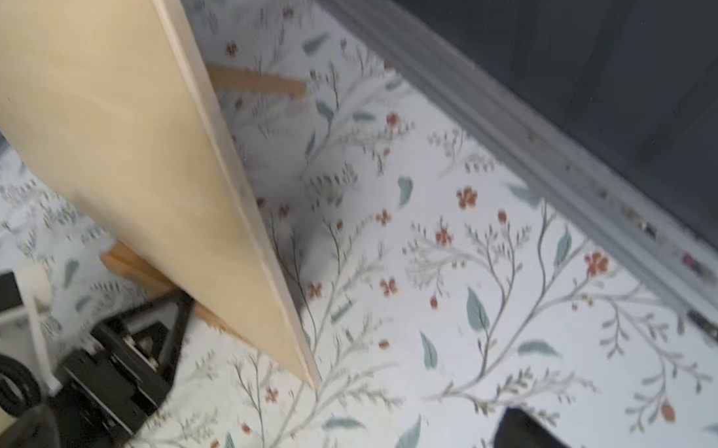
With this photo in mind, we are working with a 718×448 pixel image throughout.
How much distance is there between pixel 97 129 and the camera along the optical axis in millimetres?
197

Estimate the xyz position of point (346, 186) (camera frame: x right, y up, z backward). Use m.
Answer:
(-0.014, 0.033, -0.406)

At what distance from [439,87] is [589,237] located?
169mm

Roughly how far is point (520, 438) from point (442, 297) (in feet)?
0.904

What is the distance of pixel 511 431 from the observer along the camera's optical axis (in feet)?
0.327

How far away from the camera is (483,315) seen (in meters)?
0.361

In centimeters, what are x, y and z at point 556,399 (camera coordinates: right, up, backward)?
(13.0, -11.0, -34.1)

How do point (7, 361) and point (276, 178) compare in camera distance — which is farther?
point (276, 178)

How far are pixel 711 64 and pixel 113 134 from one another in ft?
1.010

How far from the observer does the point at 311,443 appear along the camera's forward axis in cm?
36.0

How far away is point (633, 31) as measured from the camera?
0.282 meters

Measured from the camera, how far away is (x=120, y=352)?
0.885ft

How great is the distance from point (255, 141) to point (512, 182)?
23.8 cm

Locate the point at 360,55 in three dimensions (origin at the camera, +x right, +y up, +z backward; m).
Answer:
(0.000, 0.159, -0.436)

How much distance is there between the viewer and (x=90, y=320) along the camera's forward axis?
0.420m

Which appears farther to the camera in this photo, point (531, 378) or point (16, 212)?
point (16, 212)

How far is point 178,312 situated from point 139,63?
0.245 meters

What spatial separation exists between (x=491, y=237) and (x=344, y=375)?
0.156m

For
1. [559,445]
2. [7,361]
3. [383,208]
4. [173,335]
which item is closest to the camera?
[559,445]

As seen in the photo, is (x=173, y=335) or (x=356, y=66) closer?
(x=173, y=335)

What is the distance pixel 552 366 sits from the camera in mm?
346

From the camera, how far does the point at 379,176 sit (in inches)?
15.86

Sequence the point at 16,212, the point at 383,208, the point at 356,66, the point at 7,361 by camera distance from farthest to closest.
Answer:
the point at 16,212, the point at 356,66, the point at 383,208, the point at 7,361
